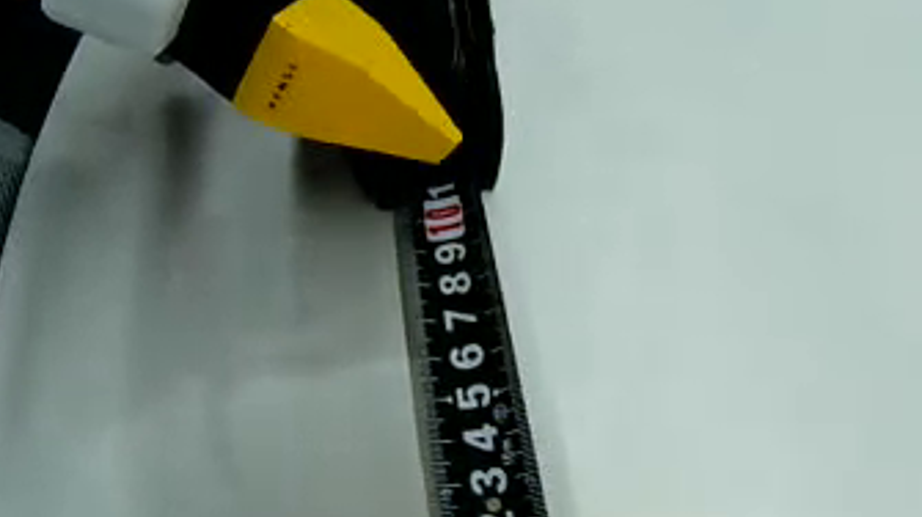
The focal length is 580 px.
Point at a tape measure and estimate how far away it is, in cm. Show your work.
Location: (491, 515)
Opposite edges: (418, 416), (521, 394)
Apparent size = √((521 - 418)² + (416 - 394)²) = 105 px
True size ≈ 2.2 cm
Depth = focal length · true size / apparent size = 580 · 2.2 / 105 = 12.2 cm
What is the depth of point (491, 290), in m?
0.13
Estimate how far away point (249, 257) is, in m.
0.17
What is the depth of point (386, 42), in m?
0.12
